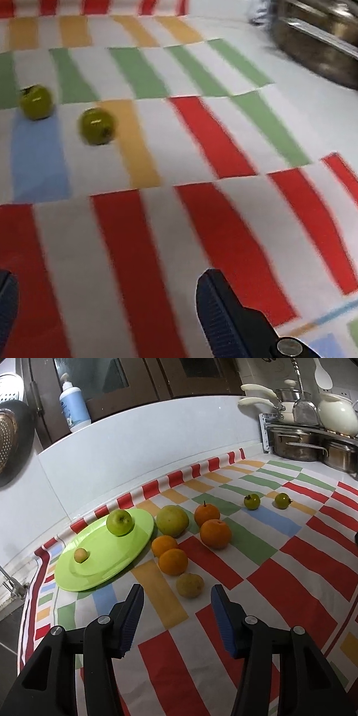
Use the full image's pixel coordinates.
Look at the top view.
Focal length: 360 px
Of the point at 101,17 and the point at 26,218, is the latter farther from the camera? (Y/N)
N.
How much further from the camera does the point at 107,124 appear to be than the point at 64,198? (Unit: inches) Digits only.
1.4
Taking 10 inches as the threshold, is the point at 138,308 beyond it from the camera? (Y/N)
N.
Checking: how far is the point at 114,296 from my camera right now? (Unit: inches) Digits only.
7.2
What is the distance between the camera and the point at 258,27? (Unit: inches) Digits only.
23.2
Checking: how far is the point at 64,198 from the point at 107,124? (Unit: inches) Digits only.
2.6
